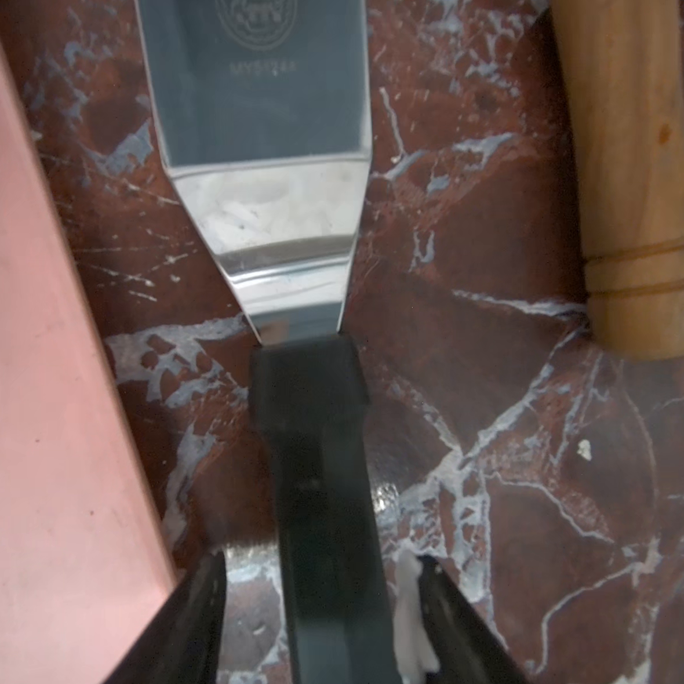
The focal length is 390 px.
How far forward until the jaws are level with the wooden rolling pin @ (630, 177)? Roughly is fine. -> 6 cm
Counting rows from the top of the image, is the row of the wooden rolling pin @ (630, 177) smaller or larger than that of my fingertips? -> smaller
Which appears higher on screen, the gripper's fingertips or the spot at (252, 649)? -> the gripper's fingertips
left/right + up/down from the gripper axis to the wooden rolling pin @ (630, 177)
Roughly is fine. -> 9 cm right, 8 cm up
